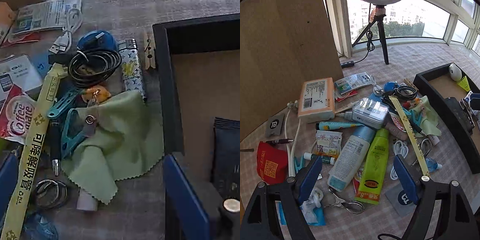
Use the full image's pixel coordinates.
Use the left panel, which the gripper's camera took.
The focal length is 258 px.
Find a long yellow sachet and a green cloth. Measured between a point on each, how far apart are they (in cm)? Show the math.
Long yellow sachet: at (29, 164), depth ~ 25.7 cm
Green cloth: at (119, 143), depth ~ 25.3 cm
Gap across the image ~ 9.6 cm
Depth gap = 25.7 - 25.3 = 0.4 cm
Total distance = sqrt(gap across the image**2 + depth gap**2) = sqrt(9.6**2 + 0.4**2) = 9.6 cm
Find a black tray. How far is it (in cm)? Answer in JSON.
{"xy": [167, 76], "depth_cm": 22.8}
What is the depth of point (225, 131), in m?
0.219
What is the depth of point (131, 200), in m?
0.234
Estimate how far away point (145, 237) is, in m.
0.212
